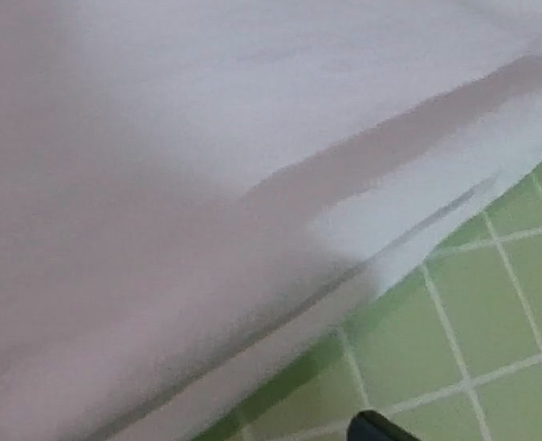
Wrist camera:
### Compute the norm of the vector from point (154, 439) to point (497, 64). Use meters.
0.224 meters.

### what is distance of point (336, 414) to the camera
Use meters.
0.166 meters.

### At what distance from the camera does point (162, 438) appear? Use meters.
0.143 meters.

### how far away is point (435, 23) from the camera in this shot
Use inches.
10.6 inches.

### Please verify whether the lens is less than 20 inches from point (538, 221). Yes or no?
Yes.

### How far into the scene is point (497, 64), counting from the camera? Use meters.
0.263 meters.

